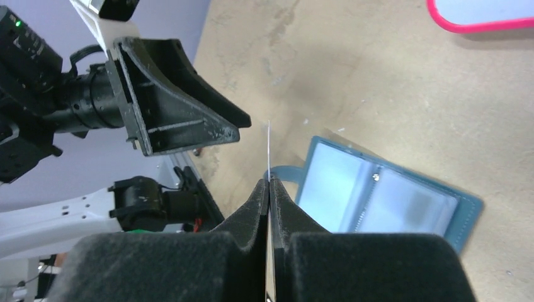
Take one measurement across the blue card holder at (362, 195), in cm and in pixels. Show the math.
Physical span ≈ 20.7 cm
Opposite edges: (275, 166), (470, 234)
Apparent span = √((470 − 275)² + (234 − 166)²) = 207 px
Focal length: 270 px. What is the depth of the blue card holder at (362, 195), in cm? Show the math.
Distance = focal length × physical span ÷ apparent span = 270 × 20.7 ÷ 207 = 27.0 cm
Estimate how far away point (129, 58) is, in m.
0.219
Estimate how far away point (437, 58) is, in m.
0.217
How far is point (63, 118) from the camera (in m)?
0.257
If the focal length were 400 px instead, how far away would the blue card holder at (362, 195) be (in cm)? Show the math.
Distance = focal length × physical span ÷ apparent span = 400 × 20.7 ÷ 207 = 40.0 cm
